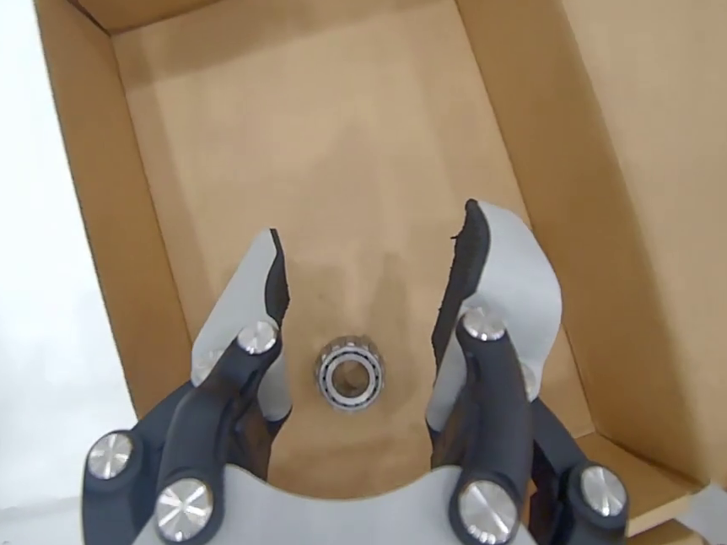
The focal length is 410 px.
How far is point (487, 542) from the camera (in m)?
0.05
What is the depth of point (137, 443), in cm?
7.2
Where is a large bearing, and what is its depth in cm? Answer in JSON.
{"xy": [351, 362], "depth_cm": 21.2}
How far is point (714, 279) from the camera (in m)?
0.15
